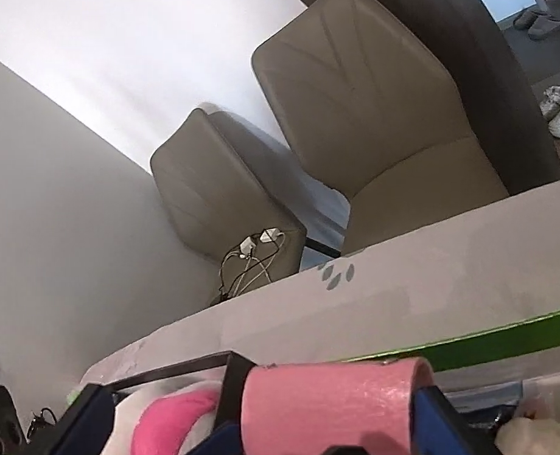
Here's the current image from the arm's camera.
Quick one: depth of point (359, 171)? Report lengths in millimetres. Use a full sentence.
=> The depth of point (359, 171) is 999 mm.
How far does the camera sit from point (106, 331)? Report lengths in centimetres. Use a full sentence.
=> The z-distance from the camera to point (106, 331) is 105.5 cm.
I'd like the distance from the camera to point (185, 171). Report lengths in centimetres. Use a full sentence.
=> Point (185, 171) is at a depth of 124.2 cm.
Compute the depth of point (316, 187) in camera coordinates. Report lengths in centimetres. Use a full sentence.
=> The depth of point (316, 187) is 132.1 cm.
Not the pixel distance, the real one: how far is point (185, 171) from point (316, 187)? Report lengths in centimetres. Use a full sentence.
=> Going straight from point (185, 171) to point (316, 187) covers 46.1 cm.
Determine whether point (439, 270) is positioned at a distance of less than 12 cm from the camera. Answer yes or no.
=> no
